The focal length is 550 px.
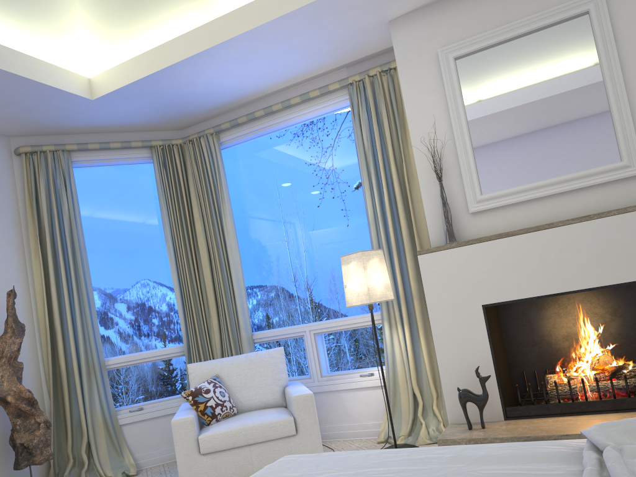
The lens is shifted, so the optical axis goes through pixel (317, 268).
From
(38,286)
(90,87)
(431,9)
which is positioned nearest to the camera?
(431,9)

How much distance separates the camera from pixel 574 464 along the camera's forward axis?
1.07 m

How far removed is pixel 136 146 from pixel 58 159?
56 centimetres

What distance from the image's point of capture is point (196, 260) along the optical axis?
428 cm

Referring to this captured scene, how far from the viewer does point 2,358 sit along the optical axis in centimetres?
337

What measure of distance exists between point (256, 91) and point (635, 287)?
271 cm

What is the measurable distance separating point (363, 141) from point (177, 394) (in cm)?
228

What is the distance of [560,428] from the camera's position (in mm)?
2539

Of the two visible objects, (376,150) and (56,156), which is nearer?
(376,150)

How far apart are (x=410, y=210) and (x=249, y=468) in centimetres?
181

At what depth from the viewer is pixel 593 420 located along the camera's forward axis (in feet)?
8.49

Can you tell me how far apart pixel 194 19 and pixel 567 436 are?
3.04 meters

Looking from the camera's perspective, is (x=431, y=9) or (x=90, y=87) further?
(x=90, y=87)

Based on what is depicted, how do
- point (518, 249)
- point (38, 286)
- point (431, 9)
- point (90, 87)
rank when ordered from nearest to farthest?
point (518, 249) → point (431, 9) → point (90, 87) → point (38, 286)

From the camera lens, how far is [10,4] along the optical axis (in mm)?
3040

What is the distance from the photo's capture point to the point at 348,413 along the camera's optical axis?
12.4 ft

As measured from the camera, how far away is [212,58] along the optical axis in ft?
10.9

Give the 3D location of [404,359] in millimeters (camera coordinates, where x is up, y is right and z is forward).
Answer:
(-578, 549, 3484)

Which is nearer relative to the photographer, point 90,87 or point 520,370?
point 520,370

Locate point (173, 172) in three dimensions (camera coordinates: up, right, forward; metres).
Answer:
(0.74, -1.12, 4.28)

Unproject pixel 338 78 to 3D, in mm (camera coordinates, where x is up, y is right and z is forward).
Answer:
(1307, 139, 3795)

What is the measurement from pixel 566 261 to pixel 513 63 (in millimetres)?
1092

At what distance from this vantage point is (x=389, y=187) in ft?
11.8
